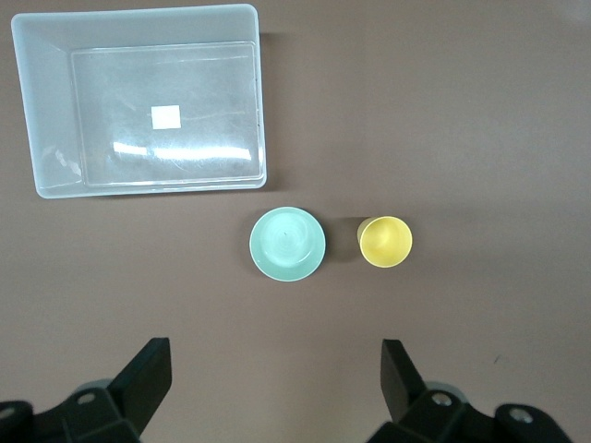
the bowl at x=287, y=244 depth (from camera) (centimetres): 60.9
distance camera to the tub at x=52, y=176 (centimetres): 52.0
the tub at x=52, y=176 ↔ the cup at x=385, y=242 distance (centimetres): 51.7
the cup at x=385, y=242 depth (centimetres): 58.6
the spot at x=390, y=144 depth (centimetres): 59.0
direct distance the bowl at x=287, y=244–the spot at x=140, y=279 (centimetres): 25.9
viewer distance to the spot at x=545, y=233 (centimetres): 61.3
